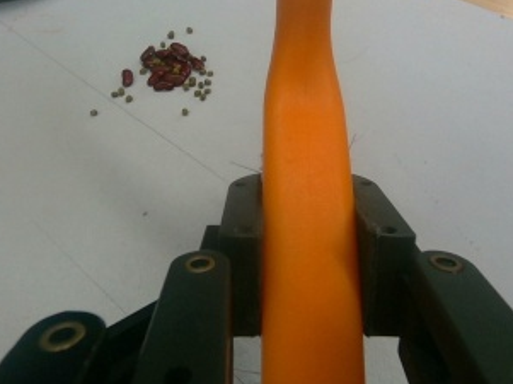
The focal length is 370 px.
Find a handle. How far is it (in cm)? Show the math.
Pixel: (307, 192)
Opposite edges: (263, 184), (351, 184)
Size in pixels = 351 - 263 = 88 px
True size ≈ 2.2 cm
Distance from the camera = focal length * true size / size in pixels = 370 * 2.2 / 88 = 9.3 cm
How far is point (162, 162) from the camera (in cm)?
23.8
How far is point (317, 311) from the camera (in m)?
0.078
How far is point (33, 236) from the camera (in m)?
0.208
